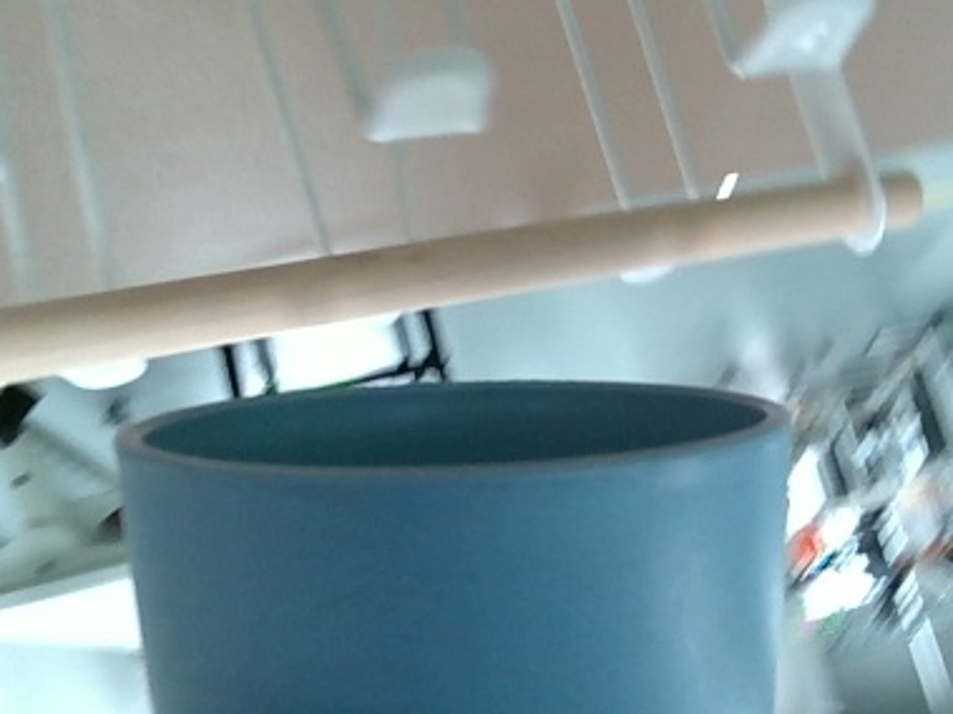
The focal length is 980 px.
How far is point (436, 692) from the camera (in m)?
0.084
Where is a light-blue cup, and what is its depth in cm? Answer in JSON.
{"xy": [461, 705], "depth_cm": 8.4}
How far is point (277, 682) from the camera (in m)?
0.086
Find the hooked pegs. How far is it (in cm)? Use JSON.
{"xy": [431, 89], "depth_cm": 22.8}
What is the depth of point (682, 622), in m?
0.091
